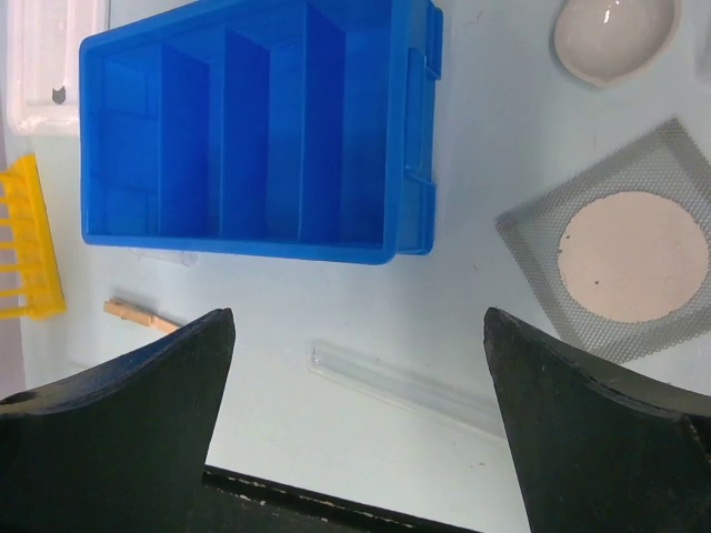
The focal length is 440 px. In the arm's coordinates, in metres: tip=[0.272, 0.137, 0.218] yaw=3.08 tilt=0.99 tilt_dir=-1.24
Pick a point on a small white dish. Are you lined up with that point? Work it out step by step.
Small white dish: pixel (608, 39)
Spot straight below the gripper: (496, 291)
Offset right in the image ≈ 0.075 m
Offset up in the image ≈ 0.163 m
Image right, in the arm's axes = (cos(yaw), sin(yaw)) = (cos(3.08), sin(3.08)) = (-0.998, 0.062)
Image up, in the arm's axes = (-sin(yaw), cos(yaw)) = (-0.062, -0.998)
Move = offset right · image right + offset up · image up = 0.075 · (-0.998, 0.062) + 0.163 · (-0.062, -0.998) = (-0.085, -0.158) m
Target = tip + move = (0.272, 0.137) + (-0.085, -0.158) = (0.187, -0.021) m
Distance to move = √((-0.085)² + (-0.158)²) = 0.179 m
Lined up (within 0.02 m)? 0.179 ≥ 0.02, so no
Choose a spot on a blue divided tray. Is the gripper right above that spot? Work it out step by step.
Blue divided tray: pixel (252, 127)
Spot straight below the gripper: (496, 291)
Offset right in the image ≈ -0.205 m
Offset up in the image ≈ 0.146 m
Image right, in the arm's axes = (cos(yaw), sin(yaw)) = (cos(3.08), sin(3.08)) = (-0.998, 0.062)
Image up, in the arm's axes = (-sin(yaw), cos(yaw)) = (-0.062, -0.998)
Move = offset right · image right + offset up · image up = -0.205 · (-0.998, 0.062) + 0.146 · (-0.062, -0.998) = (0.196, -0.158) m
Target = tip + move = (0.272, 0.137) + (0.196, -0.158) = (0.468, -0.021) m
Distance to move = √(0.196² + (-0.158)²) = 0.252 m
Lined up (within 0.02 m)? 0.252 ≥ 0.02, so no
